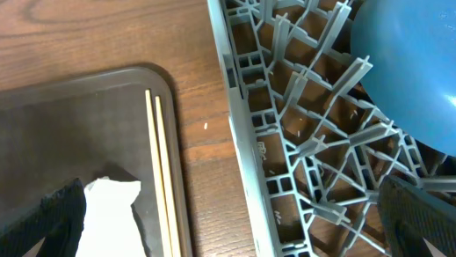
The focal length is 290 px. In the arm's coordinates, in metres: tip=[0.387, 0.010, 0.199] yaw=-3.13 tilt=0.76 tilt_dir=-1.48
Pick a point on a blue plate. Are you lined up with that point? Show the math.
Blue plate: pixel (434, 29)
Going straight down, the gripper lands at: (246, 197)
Gap right in the image ≈ 0.147 m
Gap up in the image ≈ 0.123 m
Image right, in the arm's axes = (cos(yaw), sin(yaw)) = (cos(-3.13), sin(-3.13)) = (-1.000, -0.012)
Image up, in the arm's axes = (-sin(yaw), cos(yaw)) = (0.012, -1.000)
Move = gap right × image right + gap up × image up = 0.147 × (-1.000, -0.012) + 0.123 × (0.012, -1.000) = (-0.146, -0.125) m
Target = tip + move = (0.387, 0.010) + (-0.146, -0.125) = (0.241, -0.115) m
Distance to move = √((-0.146)² + (-0.125)²) = 0.192 m
Lined up (within 0.02 m)? 0.192 ≥ 0.02, so no
